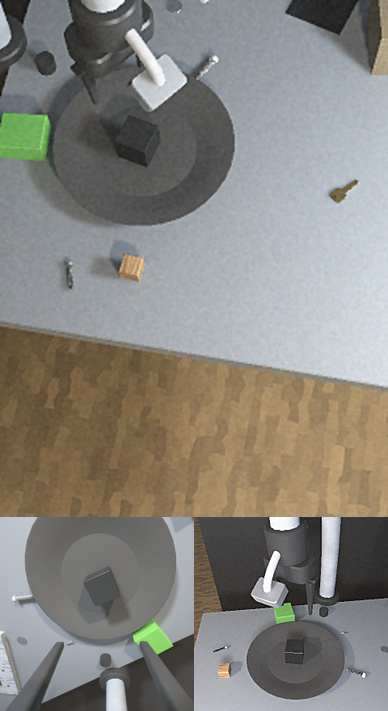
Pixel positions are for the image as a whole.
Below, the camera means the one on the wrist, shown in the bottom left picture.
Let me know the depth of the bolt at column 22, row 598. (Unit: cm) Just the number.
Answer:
27.1
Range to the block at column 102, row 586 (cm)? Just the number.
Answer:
20.7
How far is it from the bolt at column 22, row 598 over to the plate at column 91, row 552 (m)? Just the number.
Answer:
0.164
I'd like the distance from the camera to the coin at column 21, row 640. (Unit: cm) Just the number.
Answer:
33.7
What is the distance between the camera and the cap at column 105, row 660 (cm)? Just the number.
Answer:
32.6
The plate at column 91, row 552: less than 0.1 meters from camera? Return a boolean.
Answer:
False
